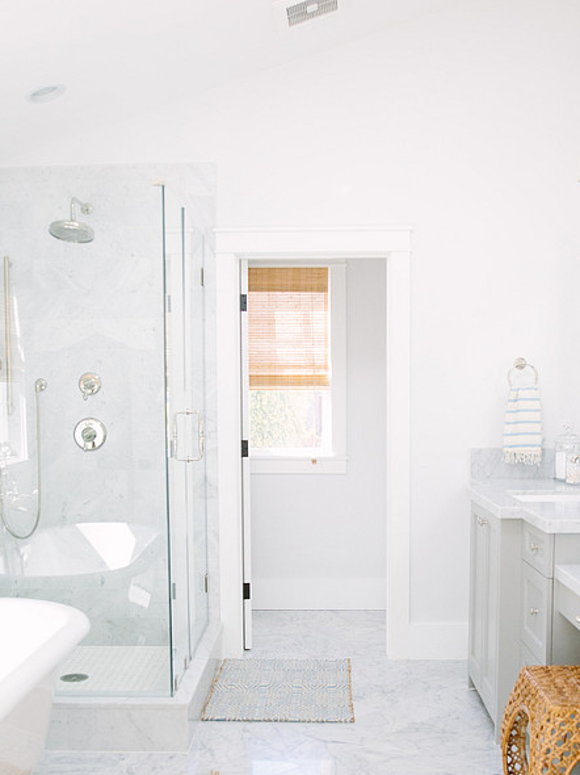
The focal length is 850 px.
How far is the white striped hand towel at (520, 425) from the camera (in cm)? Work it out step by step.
Edge pixels: (527, 386), (523, 464)
Physical span ≈ 34.6 cm
Span in pixels = √((527 - 523)² + (464 - 386)²) = 78 px
Distance from the camera = focal length · physical span / span in pixels = 850 · 34.6 / 78 = 377.1 cm
